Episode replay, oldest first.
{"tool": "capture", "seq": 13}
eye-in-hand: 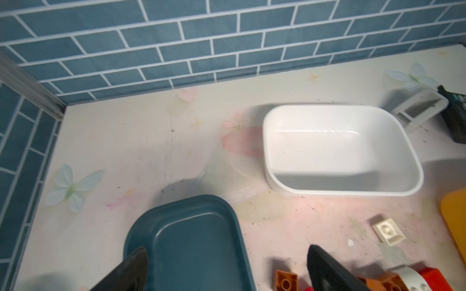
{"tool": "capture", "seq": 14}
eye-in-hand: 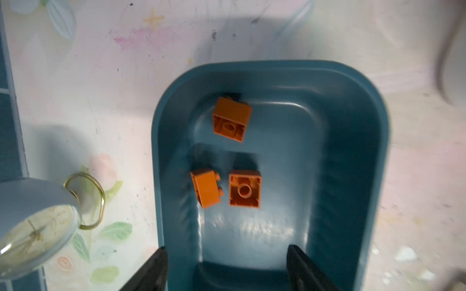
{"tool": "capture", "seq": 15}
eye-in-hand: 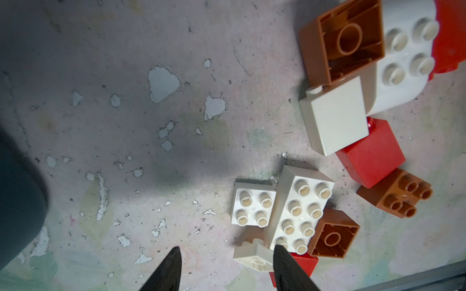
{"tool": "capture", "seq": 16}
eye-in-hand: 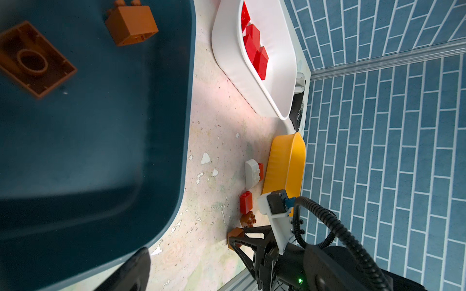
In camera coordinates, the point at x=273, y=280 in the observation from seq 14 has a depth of 206 mm.
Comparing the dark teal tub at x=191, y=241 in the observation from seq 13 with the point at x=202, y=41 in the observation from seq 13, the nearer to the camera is the dark teal tub at x=191, y=241 in the observation from seq 13.
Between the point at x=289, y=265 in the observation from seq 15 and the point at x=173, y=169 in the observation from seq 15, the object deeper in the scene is the point at x=173, y=169 in the observation from seq 15.
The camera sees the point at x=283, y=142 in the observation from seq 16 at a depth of 452 mm.
